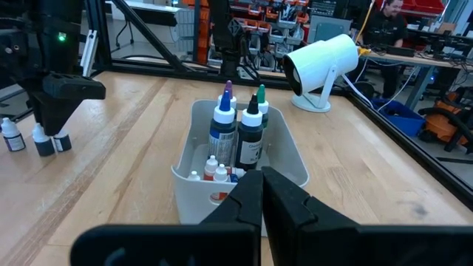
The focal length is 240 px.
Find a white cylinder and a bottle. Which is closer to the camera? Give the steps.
White cylinder: at (307, 63), depth ≈ 54.2 cm
Bottle: at (12, 135), depth ≈ 33.2 cm
Comparison: 33.2 < 54.2
Answer: bottle
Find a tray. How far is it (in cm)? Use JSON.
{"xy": [281, 158], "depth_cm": 34.6}
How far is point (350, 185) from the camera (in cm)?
37.1
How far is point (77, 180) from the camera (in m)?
0.311
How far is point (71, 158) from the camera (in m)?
0.346
